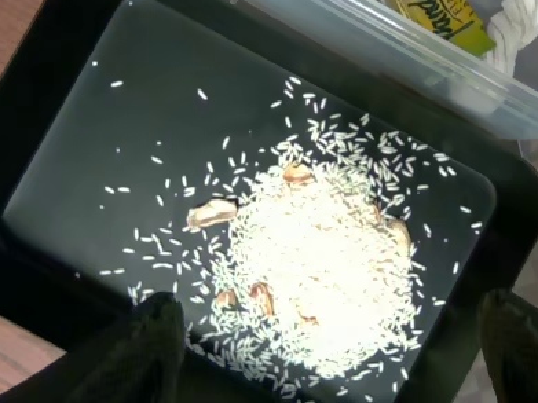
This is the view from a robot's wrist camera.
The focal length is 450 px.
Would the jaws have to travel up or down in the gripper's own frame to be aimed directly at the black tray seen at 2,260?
down
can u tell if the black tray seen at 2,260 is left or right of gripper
left
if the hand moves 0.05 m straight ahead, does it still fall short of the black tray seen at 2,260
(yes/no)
yes
